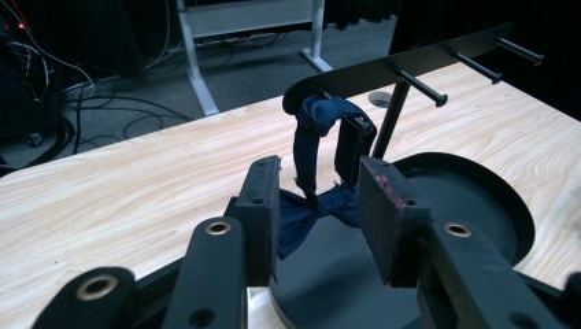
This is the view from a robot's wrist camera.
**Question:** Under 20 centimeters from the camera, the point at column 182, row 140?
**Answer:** no

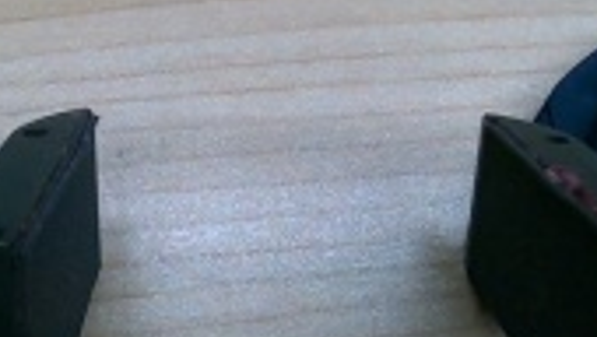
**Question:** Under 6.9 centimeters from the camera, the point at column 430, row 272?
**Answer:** no

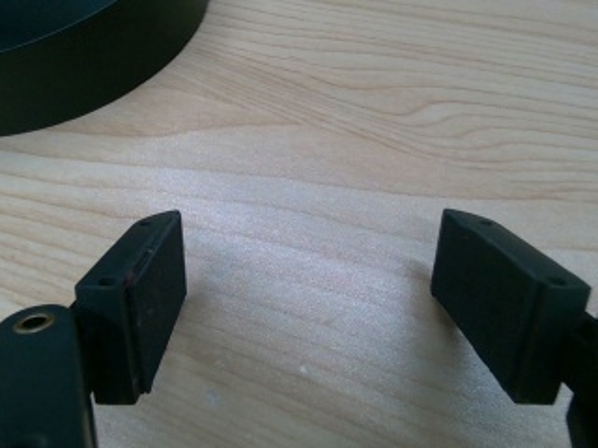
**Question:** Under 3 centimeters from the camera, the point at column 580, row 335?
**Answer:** no

